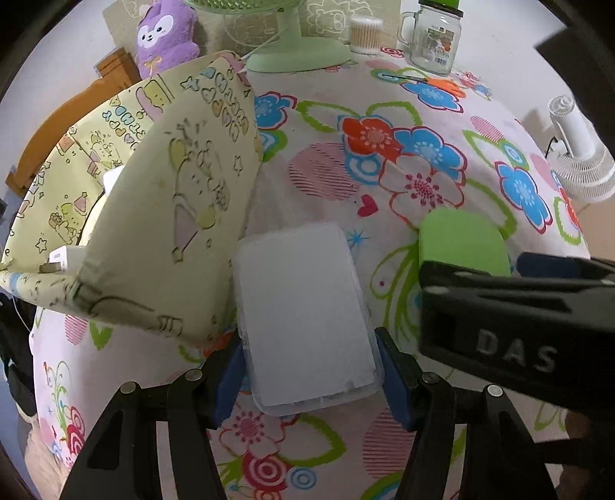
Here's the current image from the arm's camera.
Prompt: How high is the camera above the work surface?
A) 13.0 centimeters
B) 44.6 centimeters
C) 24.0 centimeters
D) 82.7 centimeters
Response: A

